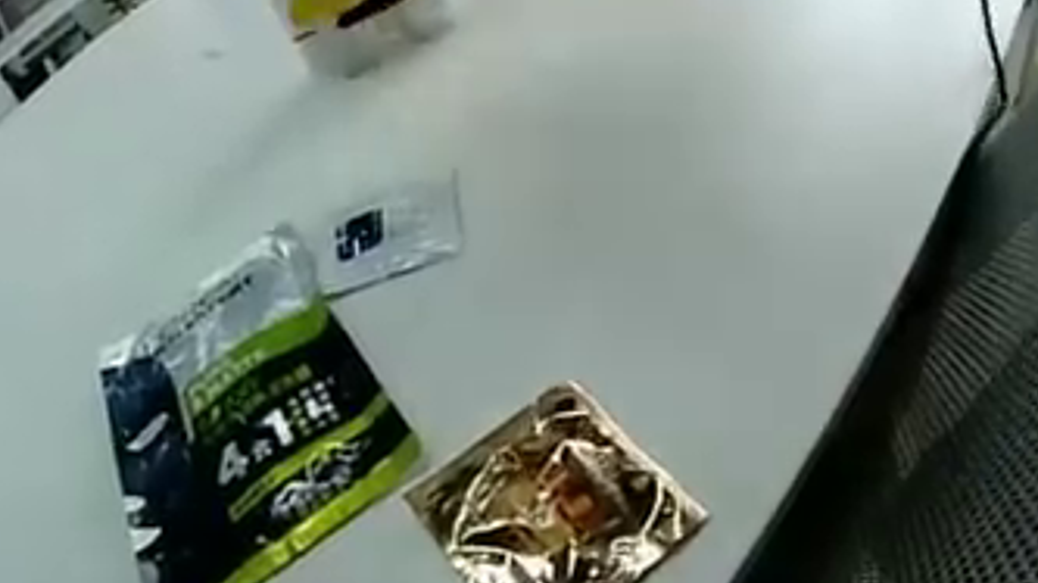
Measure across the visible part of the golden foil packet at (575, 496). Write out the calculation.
Physical size ≈ 6.0 cm
Edge pixels: (468, 581), (637, 449)
Apparent size = √((637 - 468)² + (581 - 449)²) = 214 px
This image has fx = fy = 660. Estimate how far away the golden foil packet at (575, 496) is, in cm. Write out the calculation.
Depth = focal length · physical size / apparent size = 660 · 6.0 / 214 = 18.5 cm
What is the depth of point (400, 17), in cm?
35.9
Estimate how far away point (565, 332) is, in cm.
21.5
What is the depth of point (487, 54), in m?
0.343
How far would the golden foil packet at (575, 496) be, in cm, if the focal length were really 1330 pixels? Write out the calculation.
Depth = focal length · physical size / apparent size = 1330 · 6.0 / 214 = 37.3 cm
